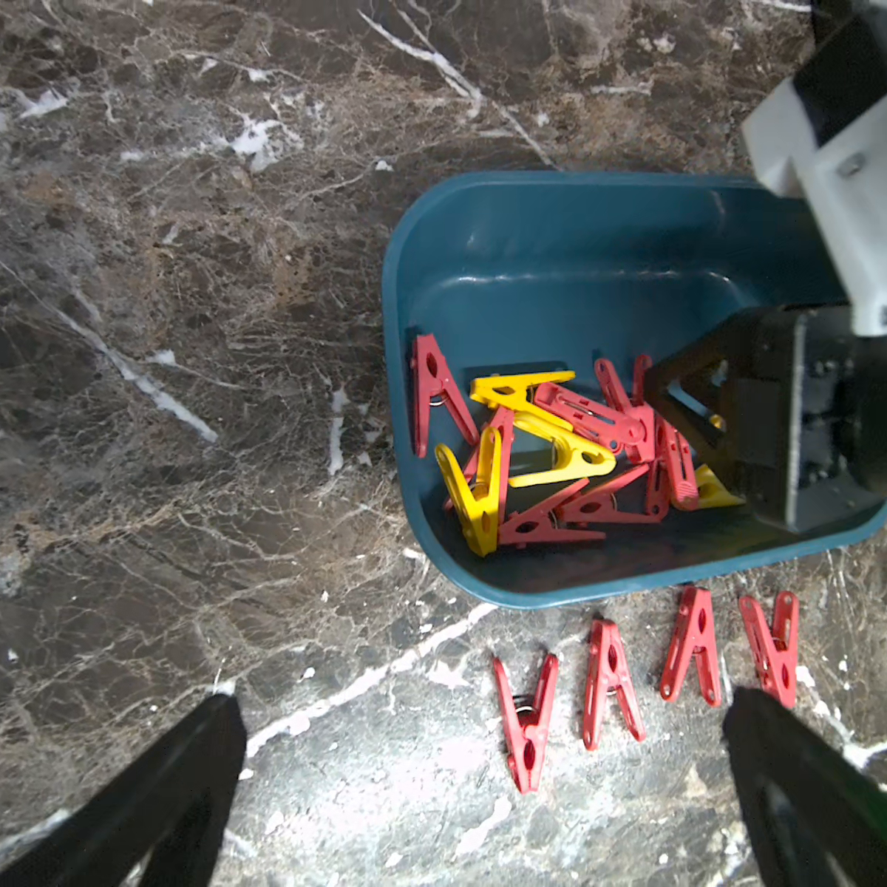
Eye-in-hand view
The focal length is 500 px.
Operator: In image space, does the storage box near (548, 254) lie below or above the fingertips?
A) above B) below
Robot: A
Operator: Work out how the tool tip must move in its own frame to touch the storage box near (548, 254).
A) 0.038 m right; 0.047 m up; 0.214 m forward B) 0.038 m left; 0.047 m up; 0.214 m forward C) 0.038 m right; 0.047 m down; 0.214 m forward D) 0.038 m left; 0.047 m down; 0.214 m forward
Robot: A
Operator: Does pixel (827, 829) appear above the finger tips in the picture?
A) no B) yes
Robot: A
